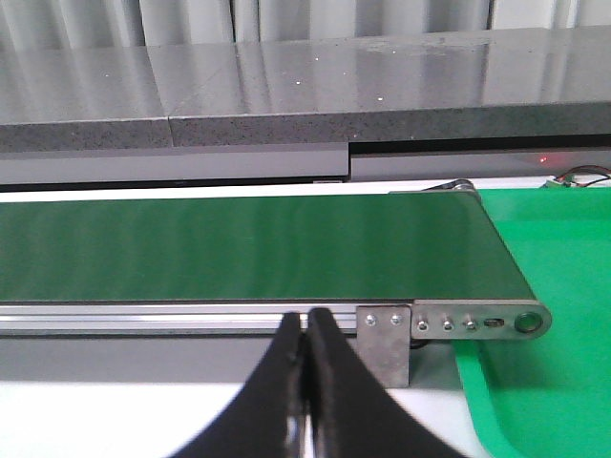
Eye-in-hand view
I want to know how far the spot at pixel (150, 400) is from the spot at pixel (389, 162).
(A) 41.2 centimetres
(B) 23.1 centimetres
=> A
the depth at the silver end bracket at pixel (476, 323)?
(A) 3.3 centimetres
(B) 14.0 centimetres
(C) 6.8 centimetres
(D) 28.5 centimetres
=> D
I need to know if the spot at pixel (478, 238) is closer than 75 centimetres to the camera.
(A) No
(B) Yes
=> B
